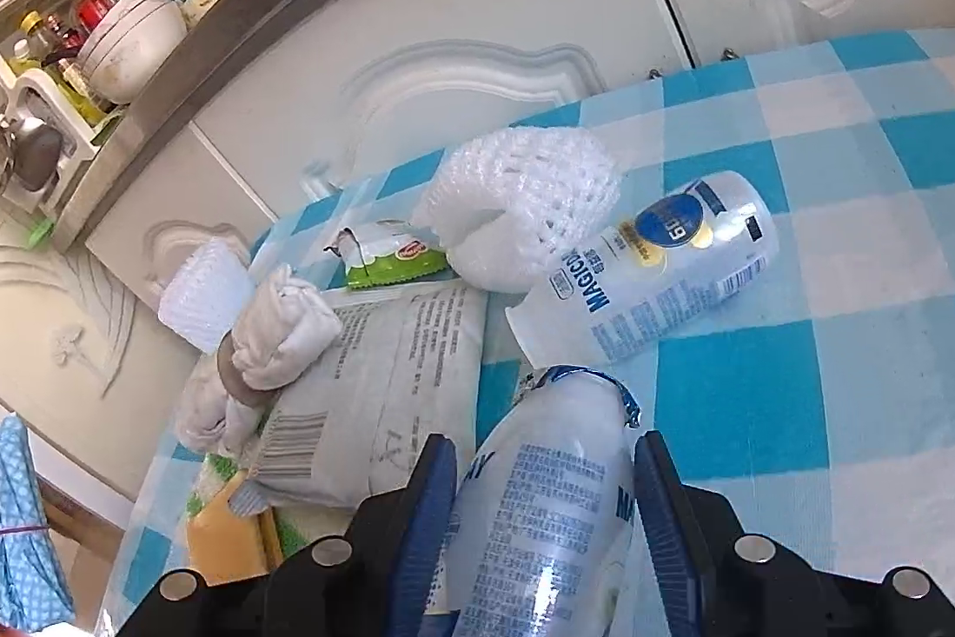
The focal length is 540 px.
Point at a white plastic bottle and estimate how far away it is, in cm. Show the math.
Position in the image: (689, 251)
Opposite edges: (522, 349), (765, 206)
Size in the image = sqrt((765 - 522)**2 + (349 - 206)**2) = 282 px
Real size ~ 9.8 cm
Depth = focal length * real size / size in the image = 540 * 9.8 / 282 = 18.8 cm
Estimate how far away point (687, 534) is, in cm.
8.3
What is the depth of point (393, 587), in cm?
7.3
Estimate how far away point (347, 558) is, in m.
0.07
